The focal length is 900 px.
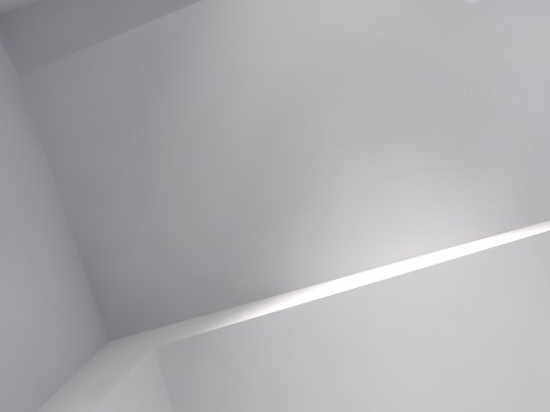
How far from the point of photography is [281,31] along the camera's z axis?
2.76 m

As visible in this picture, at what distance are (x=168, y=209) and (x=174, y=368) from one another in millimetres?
525

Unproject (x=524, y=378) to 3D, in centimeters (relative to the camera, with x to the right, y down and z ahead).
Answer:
(72, 50, 265)

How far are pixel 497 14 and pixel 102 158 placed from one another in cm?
126

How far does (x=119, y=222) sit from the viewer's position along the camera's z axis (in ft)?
9.44

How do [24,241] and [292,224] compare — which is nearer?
[24,241]

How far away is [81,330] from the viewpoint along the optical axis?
273cm

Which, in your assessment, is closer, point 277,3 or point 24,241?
point 24,241

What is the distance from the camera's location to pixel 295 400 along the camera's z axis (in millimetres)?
2647

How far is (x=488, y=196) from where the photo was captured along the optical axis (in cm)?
276

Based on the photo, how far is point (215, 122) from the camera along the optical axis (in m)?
2.81

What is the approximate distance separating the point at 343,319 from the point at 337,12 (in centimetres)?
91

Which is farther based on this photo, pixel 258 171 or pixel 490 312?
pixel 258 171

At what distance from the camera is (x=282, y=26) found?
2.76 meters

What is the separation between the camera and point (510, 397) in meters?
2.65

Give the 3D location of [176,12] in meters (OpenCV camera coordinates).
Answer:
(-0.30, -0.59, 2.78)

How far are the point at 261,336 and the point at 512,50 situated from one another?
110 cm

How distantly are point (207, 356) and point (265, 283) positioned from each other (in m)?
0.34

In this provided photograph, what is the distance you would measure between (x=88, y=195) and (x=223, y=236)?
0.46 metres

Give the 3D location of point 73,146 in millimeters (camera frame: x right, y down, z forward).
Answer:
(-641, -189, 2864)

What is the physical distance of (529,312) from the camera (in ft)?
8.63
